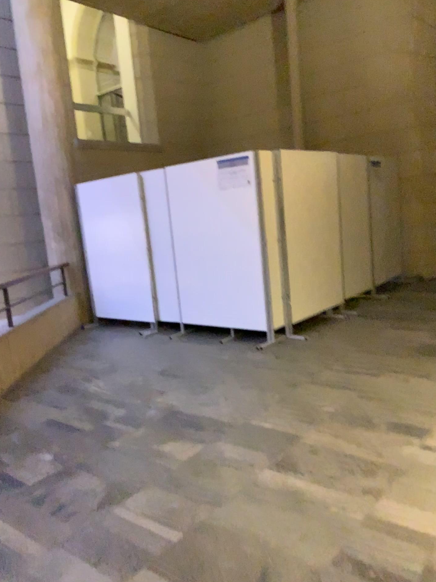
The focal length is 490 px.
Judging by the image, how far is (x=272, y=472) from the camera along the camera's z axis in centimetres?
262

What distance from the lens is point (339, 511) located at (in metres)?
2.22

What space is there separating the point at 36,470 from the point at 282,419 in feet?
5.13

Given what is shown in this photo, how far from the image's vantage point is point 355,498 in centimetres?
231

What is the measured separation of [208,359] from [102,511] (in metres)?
2.48

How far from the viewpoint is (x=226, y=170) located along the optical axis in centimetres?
497

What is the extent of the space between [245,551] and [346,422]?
4.46 ft

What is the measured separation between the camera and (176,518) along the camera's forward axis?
7.54ft

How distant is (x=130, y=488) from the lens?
2606 mm

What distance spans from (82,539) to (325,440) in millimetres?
1458

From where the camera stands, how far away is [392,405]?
3.35 metres

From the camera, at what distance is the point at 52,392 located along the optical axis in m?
4.26

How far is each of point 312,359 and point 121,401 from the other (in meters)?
1.76

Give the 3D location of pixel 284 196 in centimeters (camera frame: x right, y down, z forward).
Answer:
(67, -95, 492)

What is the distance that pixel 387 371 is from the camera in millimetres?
4036

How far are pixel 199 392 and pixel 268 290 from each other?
142 centimetres

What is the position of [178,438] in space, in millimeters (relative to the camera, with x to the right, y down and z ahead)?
(-253, 941, 3159)

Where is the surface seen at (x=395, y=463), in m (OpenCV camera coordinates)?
(0.93, 0.91, 2.61)
